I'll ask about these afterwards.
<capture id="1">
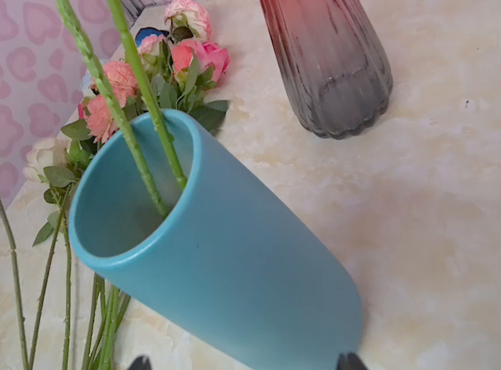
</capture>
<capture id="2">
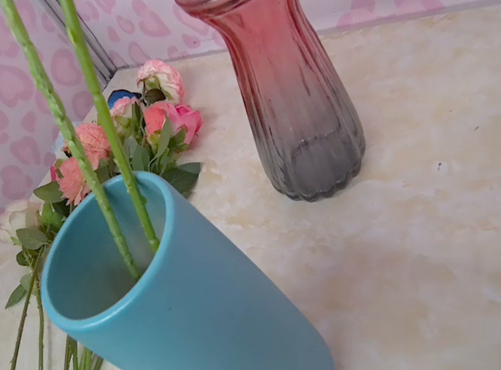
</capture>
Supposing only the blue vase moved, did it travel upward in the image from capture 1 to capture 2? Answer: No.
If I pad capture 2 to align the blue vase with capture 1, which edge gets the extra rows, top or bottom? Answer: Bottom.
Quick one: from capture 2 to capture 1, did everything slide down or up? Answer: Up.
